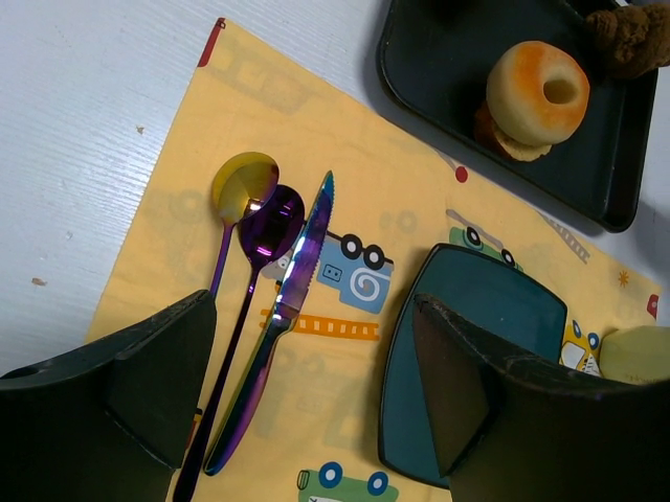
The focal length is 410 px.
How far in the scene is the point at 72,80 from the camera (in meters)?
0.23

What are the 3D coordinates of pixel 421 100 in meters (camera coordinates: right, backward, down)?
(0.078, -0.341, -0.128)

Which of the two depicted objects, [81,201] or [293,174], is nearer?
[81,201]

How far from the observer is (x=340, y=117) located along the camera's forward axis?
12.13 inches

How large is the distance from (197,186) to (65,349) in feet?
0.39

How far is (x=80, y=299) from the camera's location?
230 mm

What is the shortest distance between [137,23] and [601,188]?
1.543 ft

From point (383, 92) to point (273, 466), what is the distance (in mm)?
289

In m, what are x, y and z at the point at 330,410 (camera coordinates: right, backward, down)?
(0.002, -0.295, 0.112)

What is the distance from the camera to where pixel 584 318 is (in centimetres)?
42.6

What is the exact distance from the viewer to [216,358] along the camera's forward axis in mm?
261

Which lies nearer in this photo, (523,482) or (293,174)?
(523,482)

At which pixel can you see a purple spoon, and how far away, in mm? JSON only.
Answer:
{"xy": [269, 226], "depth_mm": 259}

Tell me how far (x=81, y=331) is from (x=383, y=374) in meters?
0.20

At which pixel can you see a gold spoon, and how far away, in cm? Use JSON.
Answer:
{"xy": [244, 182], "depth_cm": 25.9}

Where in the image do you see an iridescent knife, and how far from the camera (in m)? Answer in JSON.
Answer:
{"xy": [299, 283], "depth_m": 0.287}

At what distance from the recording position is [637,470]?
0.05m

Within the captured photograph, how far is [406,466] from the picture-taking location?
0.964 ft

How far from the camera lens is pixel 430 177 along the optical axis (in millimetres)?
343

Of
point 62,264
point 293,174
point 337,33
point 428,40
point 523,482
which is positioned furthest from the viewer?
point 428,40
